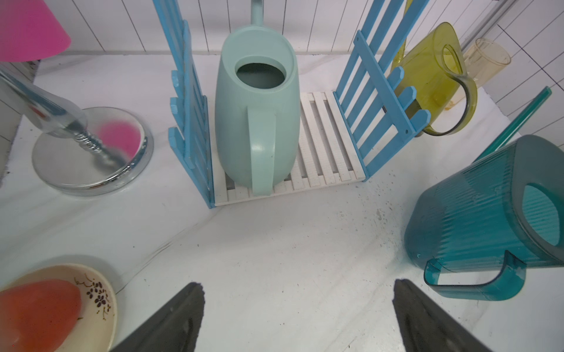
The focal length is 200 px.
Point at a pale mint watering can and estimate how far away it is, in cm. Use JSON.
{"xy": [257, 93], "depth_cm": 19.3}
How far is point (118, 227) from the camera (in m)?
0.280
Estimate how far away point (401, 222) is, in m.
0.370
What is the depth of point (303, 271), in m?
0.302
